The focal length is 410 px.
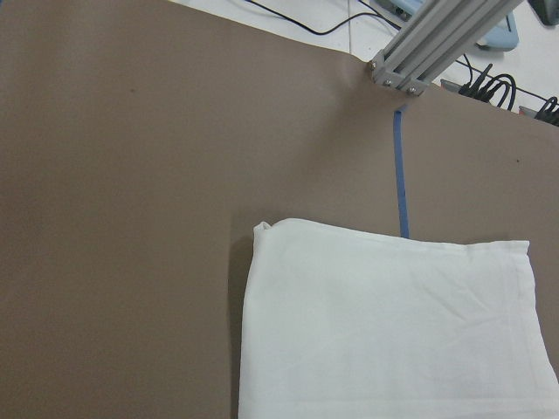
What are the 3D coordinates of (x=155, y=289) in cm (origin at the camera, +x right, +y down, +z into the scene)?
(-9.3, 5.8, 30.5)

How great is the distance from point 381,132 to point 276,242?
0.19m

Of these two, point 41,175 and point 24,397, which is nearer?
point 24,397

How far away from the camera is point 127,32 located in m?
0.37

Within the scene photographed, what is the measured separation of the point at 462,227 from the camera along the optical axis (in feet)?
1.44

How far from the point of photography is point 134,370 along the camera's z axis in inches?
11.09

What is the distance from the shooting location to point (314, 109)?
42.0cm

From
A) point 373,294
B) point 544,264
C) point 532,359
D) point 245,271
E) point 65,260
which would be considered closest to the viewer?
point 65,260

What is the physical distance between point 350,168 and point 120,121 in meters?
0.22

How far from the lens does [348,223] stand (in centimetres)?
38.8

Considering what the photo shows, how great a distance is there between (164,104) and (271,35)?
0.15 metres

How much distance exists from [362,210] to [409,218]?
5.4 centimetres

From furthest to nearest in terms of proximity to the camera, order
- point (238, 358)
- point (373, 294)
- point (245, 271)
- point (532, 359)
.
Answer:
point (532, 359) > point (373, 294) > point (245, 271) > point (238, 358)

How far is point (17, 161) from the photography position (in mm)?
299

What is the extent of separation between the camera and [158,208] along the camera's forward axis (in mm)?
326

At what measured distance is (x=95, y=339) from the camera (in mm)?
279

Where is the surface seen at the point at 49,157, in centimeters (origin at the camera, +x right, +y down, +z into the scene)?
(-17.5, -4.1, 30.9)

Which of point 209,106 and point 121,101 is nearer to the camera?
point 121,101

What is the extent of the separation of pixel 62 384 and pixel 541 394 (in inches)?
16.91

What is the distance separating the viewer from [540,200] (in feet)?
1.64

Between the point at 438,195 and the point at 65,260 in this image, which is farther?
the point at 438,195

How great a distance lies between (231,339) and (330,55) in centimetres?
32.1

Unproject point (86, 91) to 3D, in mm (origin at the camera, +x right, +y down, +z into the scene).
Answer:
(-161, -100, 337)
